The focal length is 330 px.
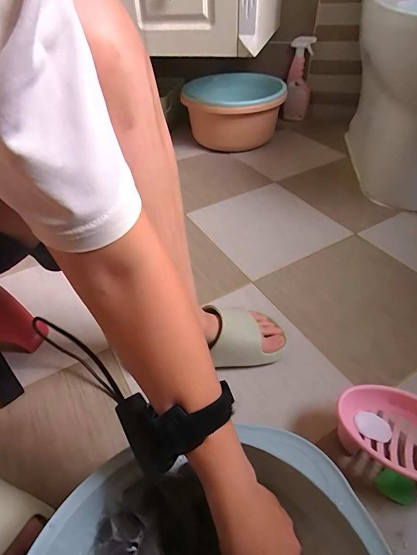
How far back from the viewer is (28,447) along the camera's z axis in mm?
442

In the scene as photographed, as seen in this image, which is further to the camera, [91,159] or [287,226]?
[287,226]

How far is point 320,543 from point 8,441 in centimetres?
41.1

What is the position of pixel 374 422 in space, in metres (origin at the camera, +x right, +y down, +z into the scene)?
(0.214, 0.188, 0.413)

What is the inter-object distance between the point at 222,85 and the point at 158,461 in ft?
3.839

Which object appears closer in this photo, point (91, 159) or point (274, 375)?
point (91, 159)

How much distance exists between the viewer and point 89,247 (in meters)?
0.207

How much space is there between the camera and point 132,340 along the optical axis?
9.28 inches

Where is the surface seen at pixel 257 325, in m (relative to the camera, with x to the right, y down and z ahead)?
(0.080, 0.079, 0.527)

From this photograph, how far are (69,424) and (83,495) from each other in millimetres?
183

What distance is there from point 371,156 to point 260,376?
3.504 feet

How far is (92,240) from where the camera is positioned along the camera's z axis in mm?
203

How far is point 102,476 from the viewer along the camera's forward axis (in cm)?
31.3

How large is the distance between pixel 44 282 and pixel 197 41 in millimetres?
662

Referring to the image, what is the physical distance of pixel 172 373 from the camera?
23.9 centimetres

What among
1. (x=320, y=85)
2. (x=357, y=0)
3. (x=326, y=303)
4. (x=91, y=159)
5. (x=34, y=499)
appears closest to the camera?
(x=91, y=159)

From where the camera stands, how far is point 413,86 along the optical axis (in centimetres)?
68.4

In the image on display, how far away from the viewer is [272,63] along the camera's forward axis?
122.8cm

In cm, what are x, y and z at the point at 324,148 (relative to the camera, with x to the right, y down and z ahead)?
(38.9, -43.3, 109.8)

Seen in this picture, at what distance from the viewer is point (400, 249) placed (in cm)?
81.9

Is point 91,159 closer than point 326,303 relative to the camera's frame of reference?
Yes

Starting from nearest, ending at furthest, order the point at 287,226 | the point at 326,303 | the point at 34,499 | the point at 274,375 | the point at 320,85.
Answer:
the point at 34,499 → the point at 274,375 → the point at 326,303 → the point at 287,226 → the point at 320,85

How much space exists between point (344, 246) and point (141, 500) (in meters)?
0.624
